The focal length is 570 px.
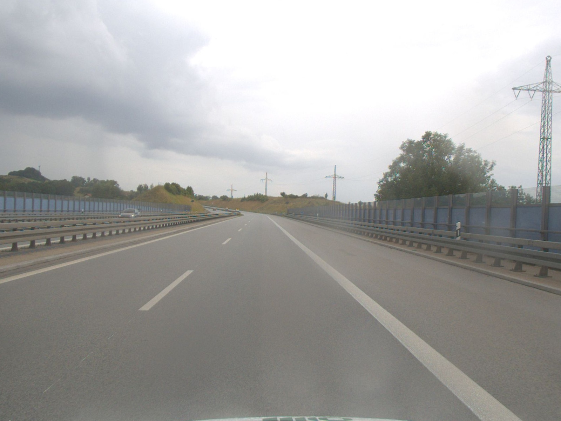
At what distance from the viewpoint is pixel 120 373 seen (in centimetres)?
536

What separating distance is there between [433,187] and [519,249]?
2757 cm

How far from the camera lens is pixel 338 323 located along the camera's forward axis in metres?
7.79

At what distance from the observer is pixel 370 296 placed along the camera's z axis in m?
10.4

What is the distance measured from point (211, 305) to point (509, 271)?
8.84 meters

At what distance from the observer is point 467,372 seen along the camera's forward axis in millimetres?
5530

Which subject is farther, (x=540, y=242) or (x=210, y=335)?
(x=540, y=242)

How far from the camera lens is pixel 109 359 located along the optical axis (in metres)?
5.80

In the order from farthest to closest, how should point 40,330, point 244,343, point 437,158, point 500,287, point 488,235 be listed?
point 437,158 > point 488,235 > point 500,287 > point 40,330 > point 244,343

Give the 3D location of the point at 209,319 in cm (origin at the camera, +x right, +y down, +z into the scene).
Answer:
(-101, 148, 808)

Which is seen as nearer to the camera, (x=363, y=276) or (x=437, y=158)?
(x=363, y=276)

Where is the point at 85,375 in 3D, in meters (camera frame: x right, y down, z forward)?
(-1.81, 1.46, 5.25)

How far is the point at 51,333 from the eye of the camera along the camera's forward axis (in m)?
6.98

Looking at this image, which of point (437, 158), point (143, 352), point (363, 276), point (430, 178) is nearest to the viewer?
point (143, 352)

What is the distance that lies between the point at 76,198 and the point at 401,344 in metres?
66.4

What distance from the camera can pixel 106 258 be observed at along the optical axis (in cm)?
1804

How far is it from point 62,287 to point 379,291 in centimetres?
620

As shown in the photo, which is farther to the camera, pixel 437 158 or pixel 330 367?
pixel 437 158

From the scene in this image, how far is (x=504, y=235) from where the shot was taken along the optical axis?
16.1m

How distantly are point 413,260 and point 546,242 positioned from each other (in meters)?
5.47

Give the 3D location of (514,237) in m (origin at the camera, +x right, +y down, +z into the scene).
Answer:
(7.28, 0.81, 17.68)

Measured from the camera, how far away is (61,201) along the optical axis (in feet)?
205

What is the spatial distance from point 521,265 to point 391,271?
409cm
